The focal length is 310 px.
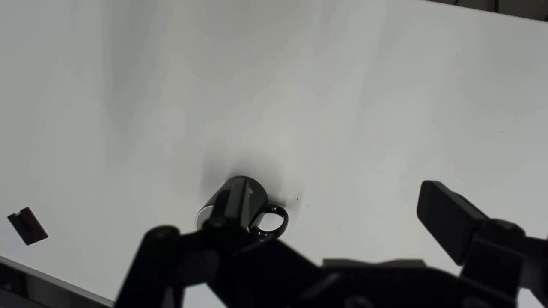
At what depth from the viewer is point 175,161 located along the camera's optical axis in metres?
0.530

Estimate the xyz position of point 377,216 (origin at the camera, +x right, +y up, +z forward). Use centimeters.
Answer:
(15.4, -9.2, 47.3)

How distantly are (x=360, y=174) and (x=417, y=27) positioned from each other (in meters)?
0.203

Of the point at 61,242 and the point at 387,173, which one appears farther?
the point at 61,242

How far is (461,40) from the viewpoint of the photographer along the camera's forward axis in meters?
0.372

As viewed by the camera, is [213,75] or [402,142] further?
[213,75]

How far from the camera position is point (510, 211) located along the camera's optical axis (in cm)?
42.1

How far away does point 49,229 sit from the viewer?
672 millimetres

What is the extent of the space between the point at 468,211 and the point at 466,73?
1.050 feet

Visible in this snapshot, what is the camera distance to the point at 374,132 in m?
0.432

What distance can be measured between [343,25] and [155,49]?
0.905ft

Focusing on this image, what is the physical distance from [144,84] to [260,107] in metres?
0.192

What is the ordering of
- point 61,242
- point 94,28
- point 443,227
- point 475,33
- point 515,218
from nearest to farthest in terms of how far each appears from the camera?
point 443,227, point 475,33, point 515,218, point 94,28, point 61,242

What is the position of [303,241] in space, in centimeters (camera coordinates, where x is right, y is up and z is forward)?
(4.7, -14.3, 52.1)

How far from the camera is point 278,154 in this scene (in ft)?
1.569

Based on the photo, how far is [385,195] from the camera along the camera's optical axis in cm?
45.8

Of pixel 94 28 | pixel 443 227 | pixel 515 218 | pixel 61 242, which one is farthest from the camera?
pixel 61 242

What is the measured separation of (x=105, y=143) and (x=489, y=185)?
0.602 metres

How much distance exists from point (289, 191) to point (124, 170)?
0.995 ft

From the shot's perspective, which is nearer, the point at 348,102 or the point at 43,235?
the point at 348,102

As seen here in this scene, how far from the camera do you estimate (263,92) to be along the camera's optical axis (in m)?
0.451

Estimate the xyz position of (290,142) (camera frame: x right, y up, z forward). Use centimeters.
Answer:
(2.4, 1.9, 46.7)

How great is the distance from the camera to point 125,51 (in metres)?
0.484
